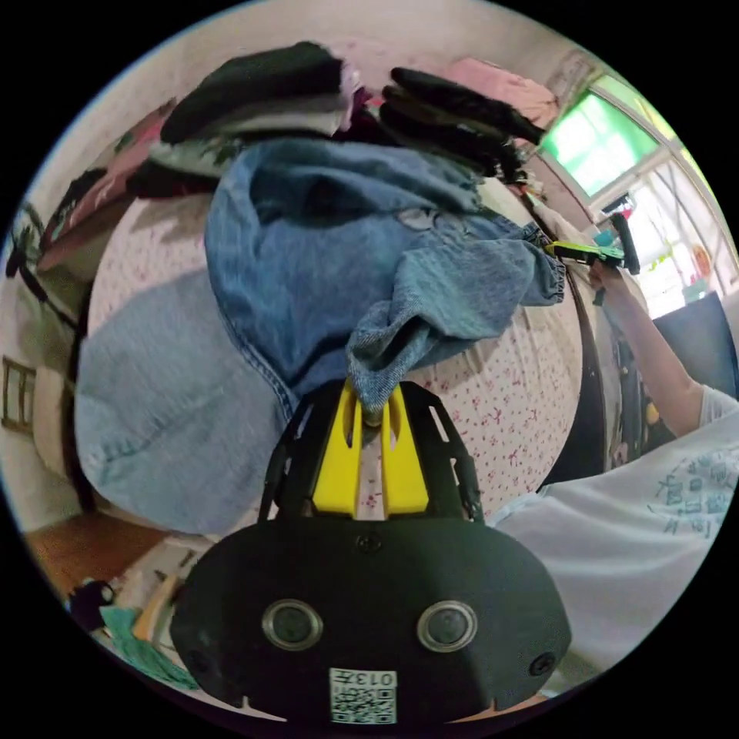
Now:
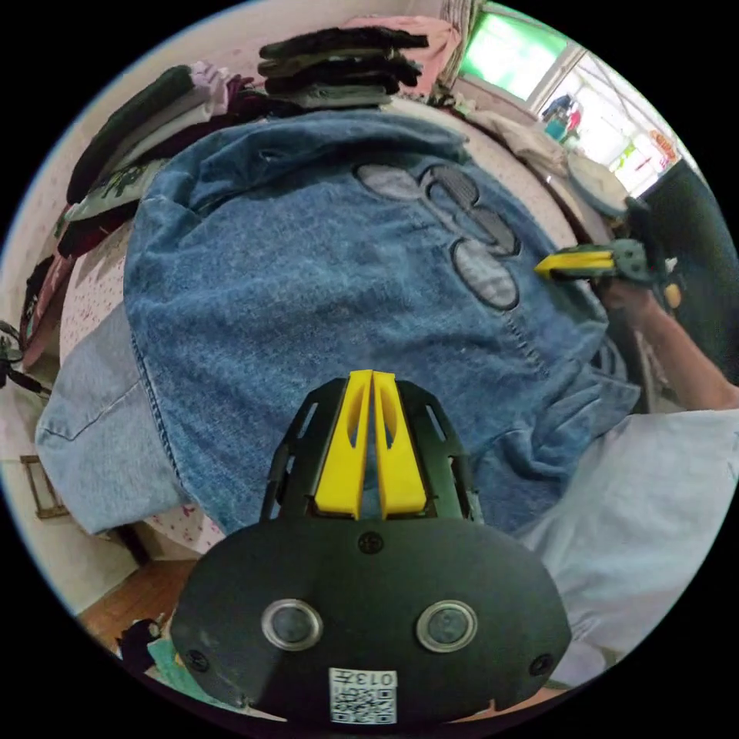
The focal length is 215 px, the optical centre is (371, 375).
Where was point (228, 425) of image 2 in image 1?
hidden
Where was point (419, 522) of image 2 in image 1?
on the gripper
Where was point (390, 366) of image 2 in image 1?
hidden
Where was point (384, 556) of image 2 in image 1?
on the gripper
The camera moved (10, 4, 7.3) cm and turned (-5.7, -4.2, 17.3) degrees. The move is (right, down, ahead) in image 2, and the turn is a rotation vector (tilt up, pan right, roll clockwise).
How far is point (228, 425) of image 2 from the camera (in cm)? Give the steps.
Match in image 1: hidden, so can't triangulate
Depth by eye: about 16.1 cm
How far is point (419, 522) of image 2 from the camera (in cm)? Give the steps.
Match in image 1: it moves with the camera, so can't triangulate
Depth by eye: about 5.0 cm
